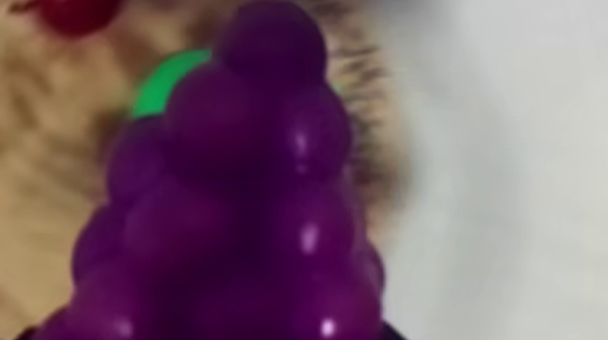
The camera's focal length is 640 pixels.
### At what distance from the camera does the surface at (36, 250) appear?
I'd say 33.2 cm.

### Which is closest to the camera between the surface at (59, 0) and the surface at (96, 179)?
The surface at (59, 0) is nearer.

### Tell me how far into the scene the surface at (163, 79) sits, measured from the camera.
The depth is 27.2 cm.

### What distance is there between the surface at (163, 79) and the surface at (36, 250)?
~13.5 cm

### how far between the surface at (20, 181) and the surface at (96, 179)
Just about 4.6 cm.

### Give the depth of the surface at (511, 107) relative to the camera.
About 31.8 cm from the camera.

### How far back from the lens is the surface at (600, 4)?
That's 31.0 cm.

